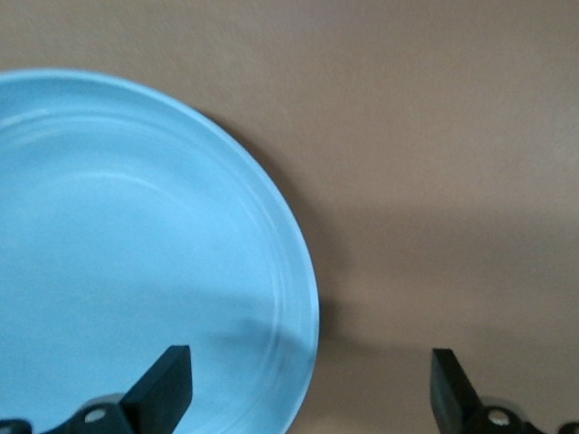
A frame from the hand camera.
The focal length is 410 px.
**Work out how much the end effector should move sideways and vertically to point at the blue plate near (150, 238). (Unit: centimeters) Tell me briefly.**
Approximately 7.4 cm to the left and 4.4 cm up.

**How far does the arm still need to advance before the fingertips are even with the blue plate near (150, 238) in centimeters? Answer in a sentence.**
I'd say 2.4 cm.

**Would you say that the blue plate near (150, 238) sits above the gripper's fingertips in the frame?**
Yes.

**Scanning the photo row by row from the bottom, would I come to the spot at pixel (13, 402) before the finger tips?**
Yes.

